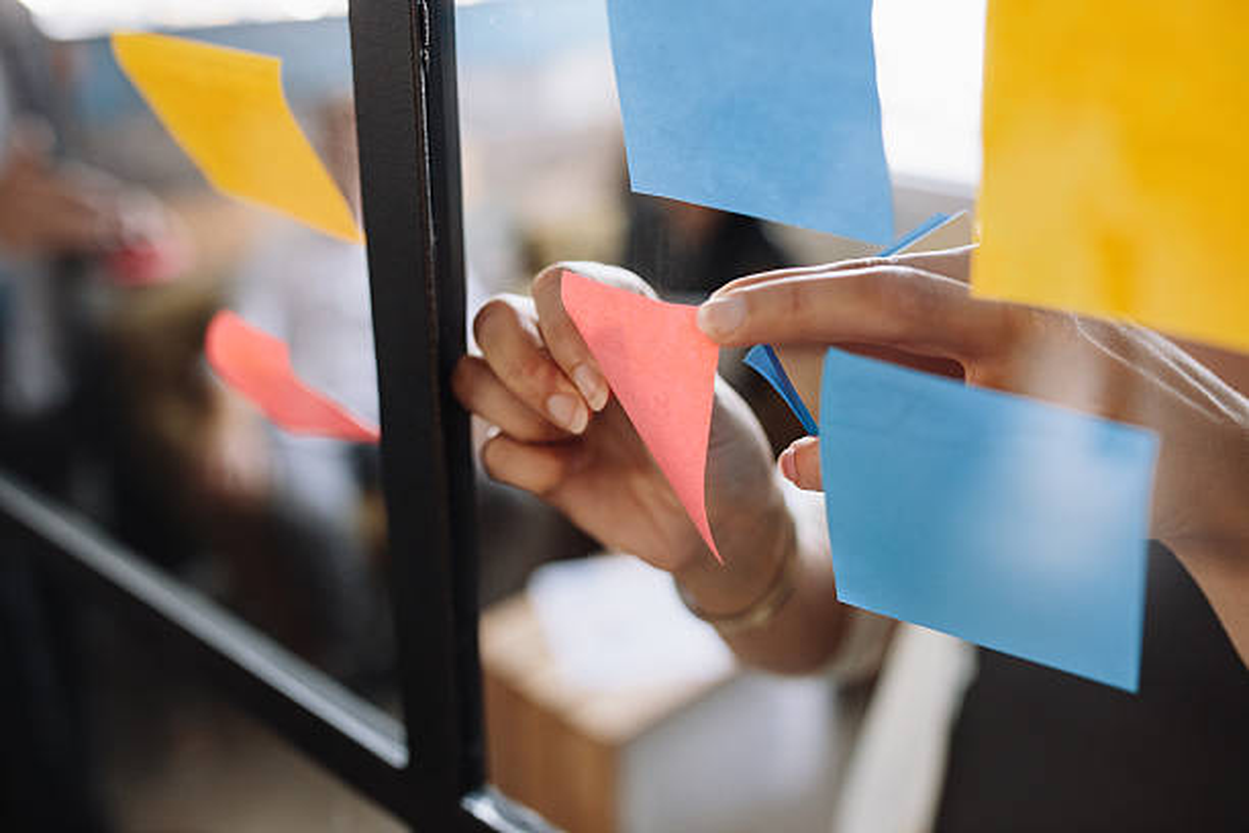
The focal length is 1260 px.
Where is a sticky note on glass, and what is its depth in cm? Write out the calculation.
Pixel: (988, 517)
Edges: (821, 415), (1143, 607)
Apparent size = √((1143 − 821)² + (607 − 415)²) = 375 px
Physical size ≈ 7.7 cm
Distance = focal length × physical size ÷ apparent size = 1260 × 7.7 ÷ 375 = 25.9 cm
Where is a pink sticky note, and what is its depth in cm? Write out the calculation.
Pixel: (654, 378)
Edges: (572, 272), (721, 560)
Apparent size = √((721 − 572)² + (560 − 272)²) = 324 px
Physical size ≈ 7.7 cm
Distance = focal length × physical size ÷ apparent size = 1260 × 7.7 ÷ 324 = 29.9 cm
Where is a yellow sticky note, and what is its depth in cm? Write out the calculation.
Pixel: (235, 125)
Edges: (119, 33), (360, 239)
Apparent size = √((360 − 119)² + (239 − 33)²) = 317 px
Physical size ≈ 9.3 cm
Distance = focal length × physical size ÷ apparent size = 1260 × 9.3 ÷ 317 = 37.0 cm
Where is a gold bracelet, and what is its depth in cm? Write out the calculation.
Pixel: (758, 605)
Edges: (705, 621), (796, 574)
Apparent size = √((796 − 705)² + (621 − 574)²) = 102 px
Physical size ≈ 3.3 cm
Distance = focal length × physical size ÷ apparent size = 1260 × 3.3 ÷ 102 = 40.8 cm
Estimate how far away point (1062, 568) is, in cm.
25.4
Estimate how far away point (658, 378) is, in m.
0.298
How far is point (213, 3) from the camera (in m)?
0.403
